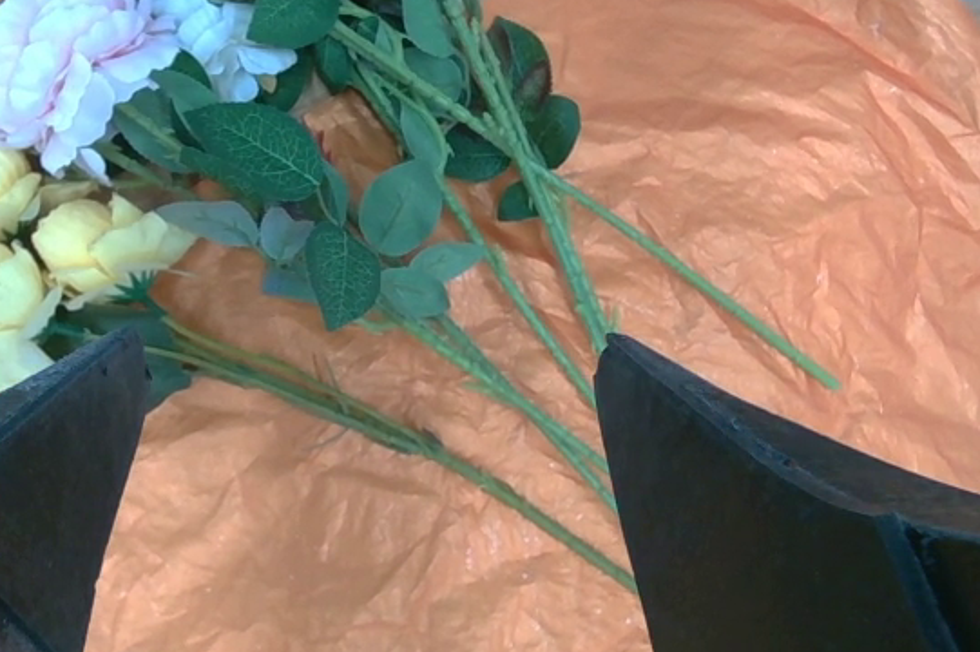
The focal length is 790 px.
- distance camera to the orange-yellow paper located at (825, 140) (mm): 369
- the orange-yellow paper left/right of gripper: right
